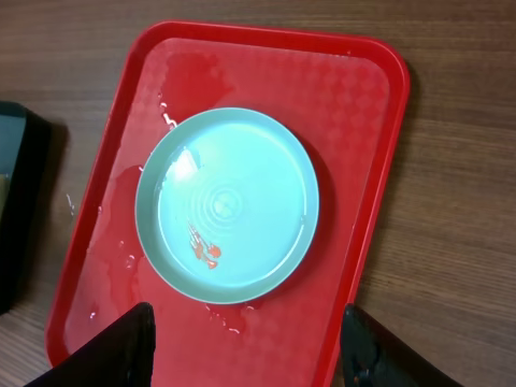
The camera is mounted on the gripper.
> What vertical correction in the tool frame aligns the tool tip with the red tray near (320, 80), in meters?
up by 0.031
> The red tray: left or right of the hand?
right
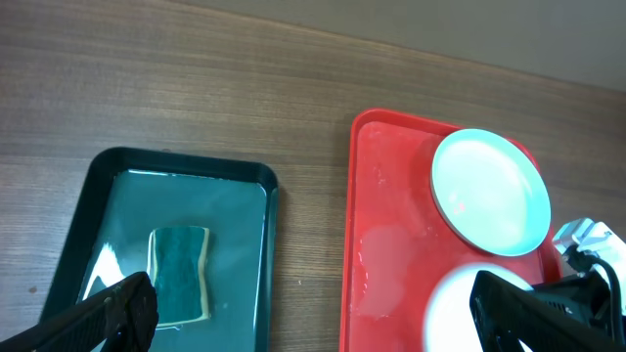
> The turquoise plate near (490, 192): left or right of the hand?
right
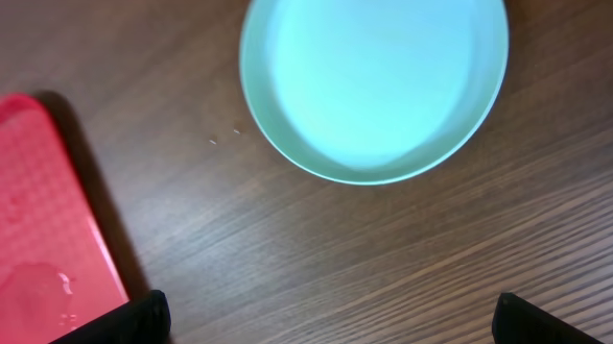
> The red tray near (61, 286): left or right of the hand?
left
